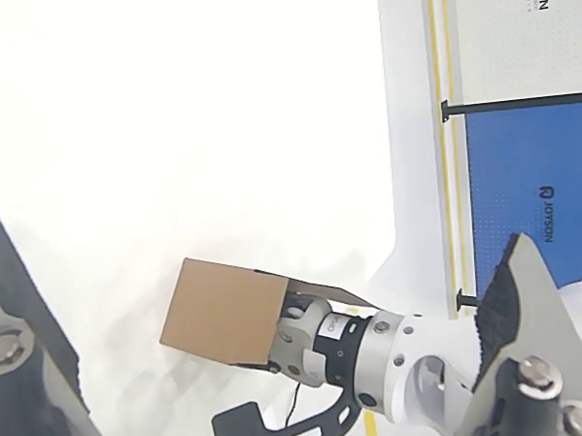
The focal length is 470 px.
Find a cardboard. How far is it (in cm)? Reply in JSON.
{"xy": [222, 312], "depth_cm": 38.4}
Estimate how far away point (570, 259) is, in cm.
305.0
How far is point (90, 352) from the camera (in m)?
0.353
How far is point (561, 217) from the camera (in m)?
2.994
